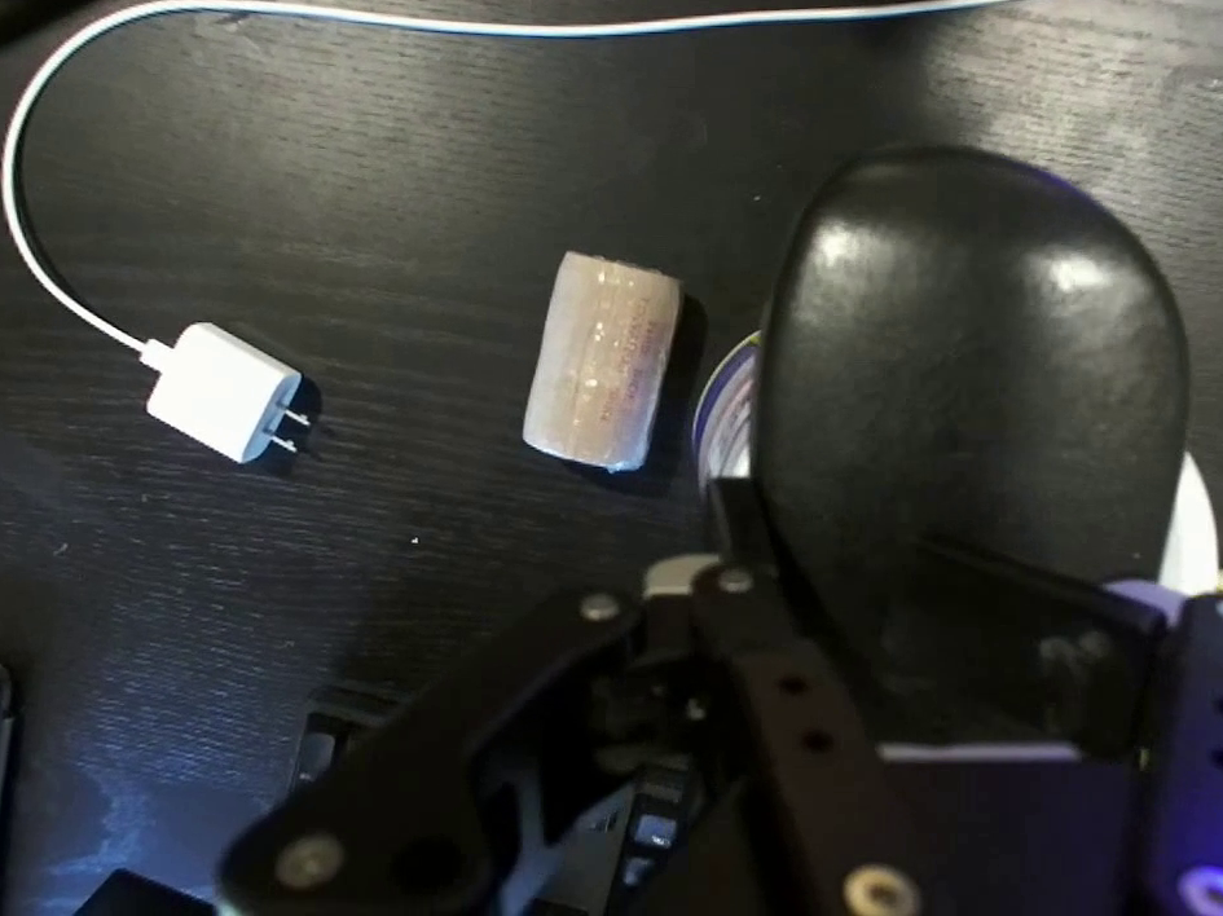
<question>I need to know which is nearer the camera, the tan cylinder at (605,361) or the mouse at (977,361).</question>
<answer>The mouse.</answer>
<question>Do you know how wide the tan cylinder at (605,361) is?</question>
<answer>0.050 m.</answer>
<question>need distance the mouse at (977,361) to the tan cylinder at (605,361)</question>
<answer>0.224 m.</answer>
